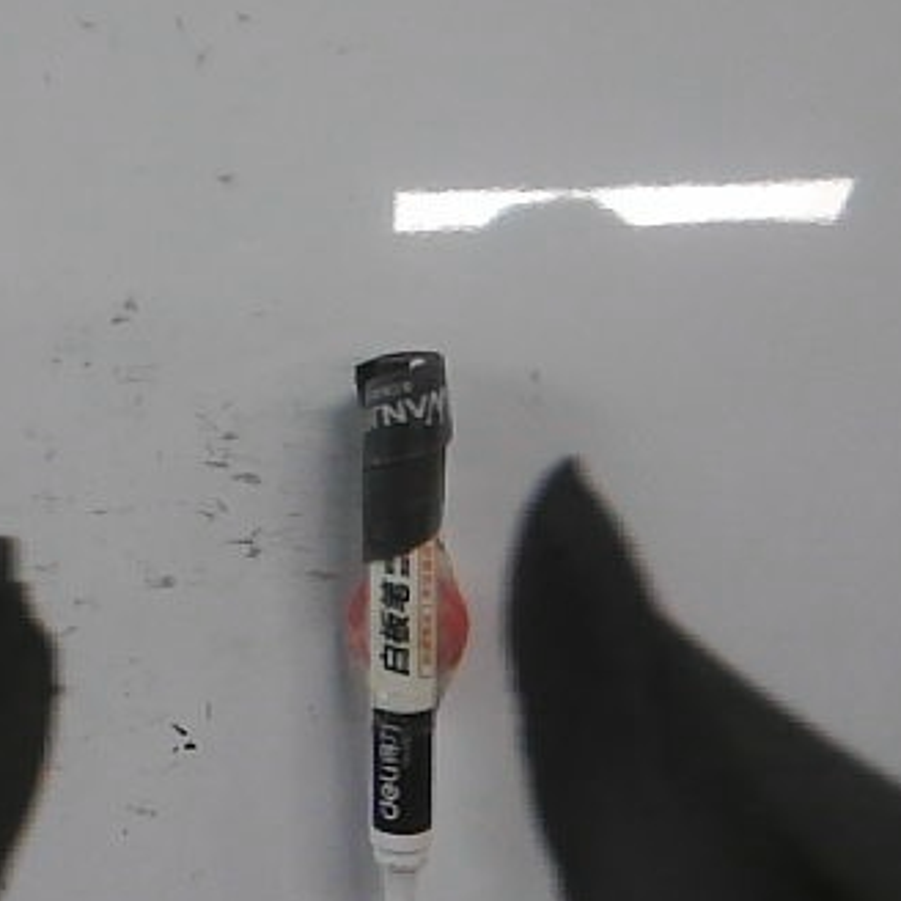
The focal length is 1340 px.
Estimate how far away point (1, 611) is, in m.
0.11
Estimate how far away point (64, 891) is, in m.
0.34
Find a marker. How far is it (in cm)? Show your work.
Location: (402, 385)
Edge pixels: (402, 352), (418, 871)
Apparent size = sqrt((418 - 402)^2 + (871 - 352)^2) = 519 px
True size: about 12.1 cm
Depth = focal length * true size / apparent size = 1340 * 12.1 / 519 = 31.2 cm
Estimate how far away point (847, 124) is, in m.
0.32
